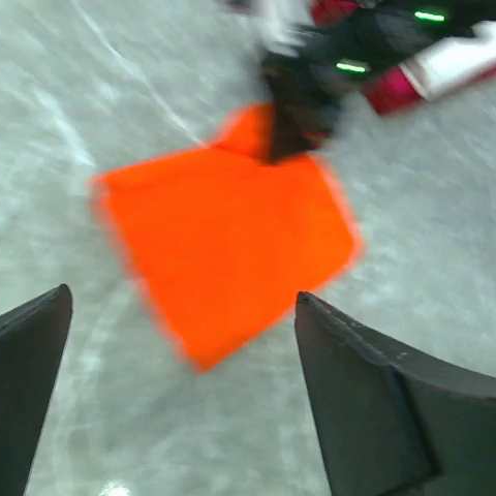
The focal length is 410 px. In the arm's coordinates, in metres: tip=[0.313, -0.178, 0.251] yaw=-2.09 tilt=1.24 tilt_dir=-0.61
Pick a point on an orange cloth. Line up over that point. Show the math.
Orange cloth: pixel (223, 233)
Going straight down, the gripper lands at: (127, 355)
Gap right in the picture ~ 0.088 m
Gap up in the picture ~ 0.124 m
Picture right, in the arm's axes = (cos(yaw), sin(yaw)) = (cos(-2.09), sin(-2.09)) = (-0.496, -0.868)
Picture up, in the arm's axes = (-sin(yaw), cos(yaw)) = (0.868, -0.496)
Move = gap right * picture right + gap up * picture up = 0.088 * (-0.496, -0.868) + 0.124 * (0.868, -0.496) = (0.064, -0.138) m
Target = tip + move = (0.313, -0.178) + (0.064, -0.138) = (0.377, -0.316) m
Distance to move = sqrt(0.064**2 + (-0.138)**2) = 0.152 m
Lined up before moving (within 0.02 m)? 0.152 >= 0.02, so no
